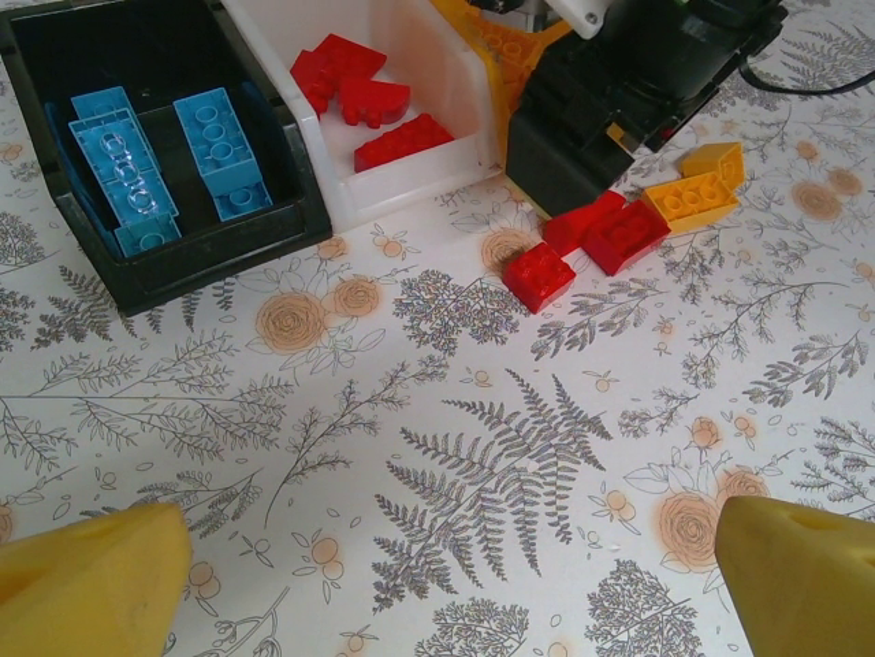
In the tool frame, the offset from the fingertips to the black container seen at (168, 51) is 18.2 cm to the left, 8.5 cm up and 31.9 cm forward.
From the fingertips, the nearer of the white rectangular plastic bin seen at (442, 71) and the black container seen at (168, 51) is the white rectangular plastic bin.
